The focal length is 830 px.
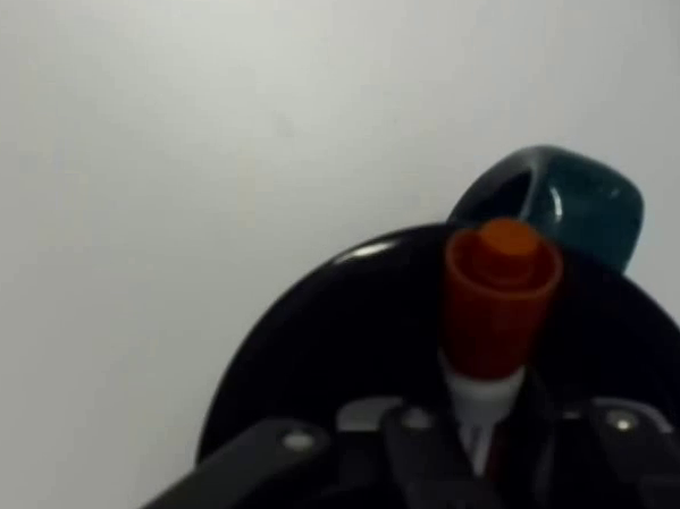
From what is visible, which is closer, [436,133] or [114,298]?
[114,298]

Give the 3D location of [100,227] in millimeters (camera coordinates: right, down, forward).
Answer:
(-67, -7, 230)

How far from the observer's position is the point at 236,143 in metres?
0.241

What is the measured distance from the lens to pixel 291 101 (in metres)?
0.246

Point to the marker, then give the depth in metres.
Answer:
[500, 321], 0.139 metres

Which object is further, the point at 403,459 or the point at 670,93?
the point at 670,93

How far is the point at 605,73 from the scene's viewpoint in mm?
272

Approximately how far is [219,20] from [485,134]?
8.6 centimetres

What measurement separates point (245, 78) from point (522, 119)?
86mm

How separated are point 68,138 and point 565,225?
0.136 meters

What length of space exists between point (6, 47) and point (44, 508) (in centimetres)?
12.7

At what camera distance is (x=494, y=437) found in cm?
15.4

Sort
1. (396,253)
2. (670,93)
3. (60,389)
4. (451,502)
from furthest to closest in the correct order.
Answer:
1. (670,93)
2. (60,389)
3. (396,253)
4. (451,502)

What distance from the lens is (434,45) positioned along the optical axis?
0.259 meters

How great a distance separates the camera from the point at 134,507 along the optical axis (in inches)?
8.75

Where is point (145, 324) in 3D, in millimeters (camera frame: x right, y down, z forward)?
(-54, 20, 229)

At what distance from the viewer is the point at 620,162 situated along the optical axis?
268mm

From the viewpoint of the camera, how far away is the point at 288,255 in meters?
0.239
